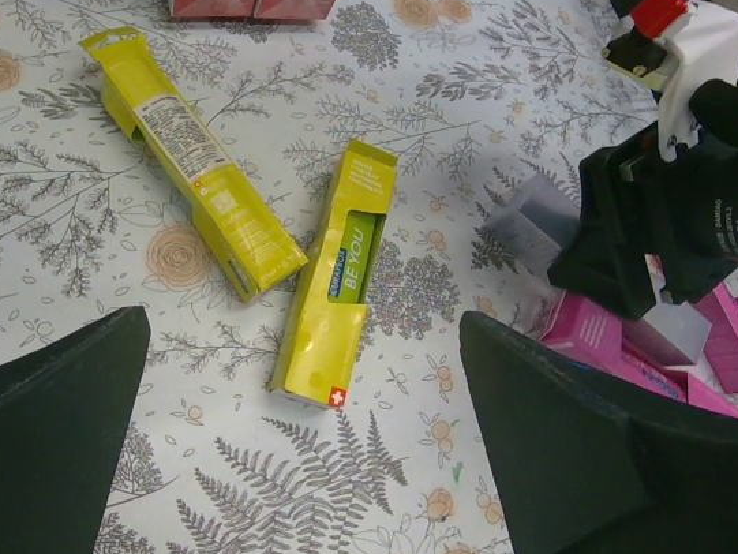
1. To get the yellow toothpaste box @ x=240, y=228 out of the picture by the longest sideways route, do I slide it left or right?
Right.
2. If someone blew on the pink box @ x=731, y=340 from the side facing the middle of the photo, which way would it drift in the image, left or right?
Right.
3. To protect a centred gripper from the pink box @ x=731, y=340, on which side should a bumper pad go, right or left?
Right.
